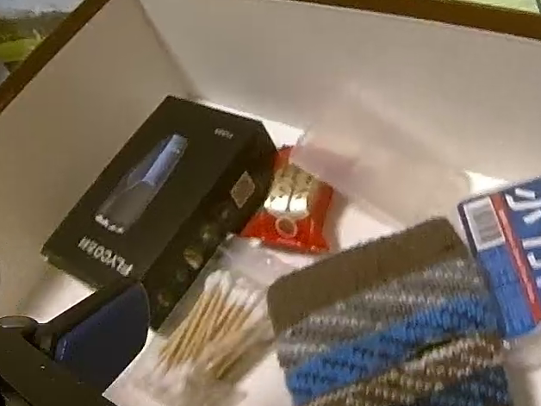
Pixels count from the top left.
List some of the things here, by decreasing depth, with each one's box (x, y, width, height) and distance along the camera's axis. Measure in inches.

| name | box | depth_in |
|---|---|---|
| black shaver box | [43, 97, 233, 231] | 13.4 |
| red snack packet | [240, 147, 94, 106] | 13.1 |

